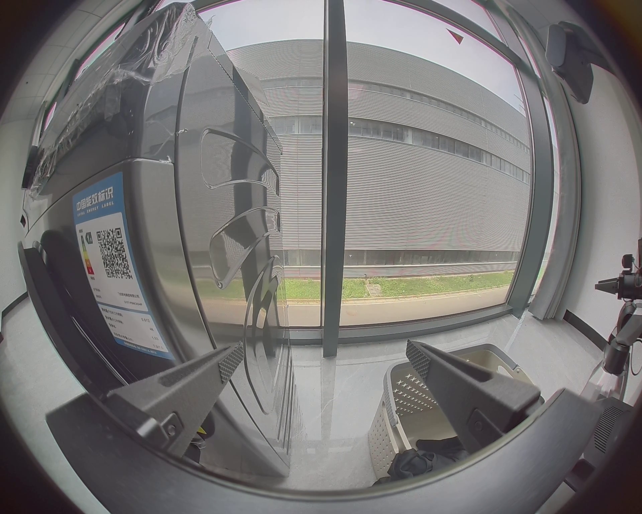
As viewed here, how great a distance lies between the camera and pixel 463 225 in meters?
0.772

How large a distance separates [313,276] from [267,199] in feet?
1.723

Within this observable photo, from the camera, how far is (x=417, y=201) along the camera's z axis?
28.32 inches

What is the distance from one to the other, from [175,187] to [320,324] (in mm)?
888

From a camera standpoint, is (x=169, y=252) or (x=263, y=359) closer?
(x=169, y=252)

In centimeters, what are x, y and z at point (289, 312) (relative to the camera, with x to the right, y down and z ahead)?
(-15.8, 28.6, 86.0)

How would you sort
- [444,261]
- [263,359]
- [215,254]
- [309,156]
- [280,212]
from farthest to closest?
[444,261] → [309,156] → [280,212] → [263,359] → [215,254]

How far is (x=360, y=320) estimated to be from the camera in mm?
912

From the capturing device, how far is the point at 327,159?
0.517m

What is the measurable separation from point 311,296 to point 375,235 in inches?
16.25

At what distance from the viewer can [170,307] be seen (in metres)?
0.079

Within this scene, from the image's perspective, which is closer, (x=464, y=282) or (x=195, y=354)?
(x=195, y=354)

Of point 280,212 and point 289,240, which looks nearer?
point 280,212

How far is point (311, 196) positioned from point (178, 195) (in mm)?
629

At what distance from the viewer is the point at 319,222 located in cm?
70.5

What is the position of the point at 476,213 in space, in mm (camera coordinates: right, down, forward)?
(872, -240, 753)

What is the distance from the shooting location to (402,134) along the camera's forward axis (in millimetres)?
613

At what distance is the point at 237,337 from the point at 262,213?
7.61 inches

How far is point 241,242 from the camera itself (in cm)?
18.8

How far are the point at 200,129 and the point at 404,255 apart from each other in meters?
0.876

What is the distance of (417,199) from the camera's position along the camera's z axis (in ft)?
2.349

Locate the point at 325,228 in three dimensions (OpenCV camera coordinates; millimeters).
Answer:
(17, -97, 594)

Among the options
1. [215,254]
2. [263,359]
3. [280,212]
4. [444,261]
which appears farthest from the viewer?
[444,261]
